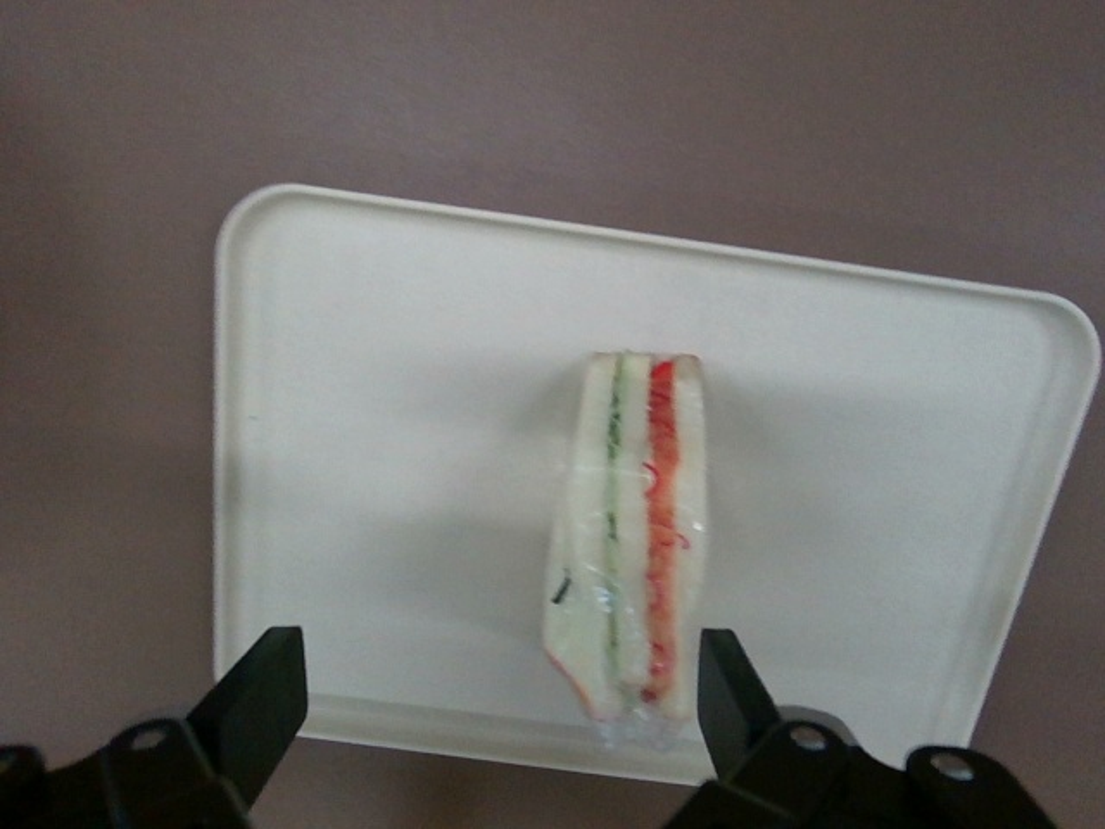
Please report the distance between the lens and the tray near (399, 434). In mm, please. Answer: 307 mm
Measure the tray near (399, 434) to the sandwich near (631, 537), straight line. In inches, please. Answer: 4.9 in
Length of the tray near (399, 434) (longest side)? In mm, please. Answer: 388 mm
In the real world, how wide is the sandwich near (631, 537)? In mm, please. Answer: 56 mm
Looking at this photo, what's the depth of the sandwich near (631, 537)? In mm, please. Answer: 237 mm
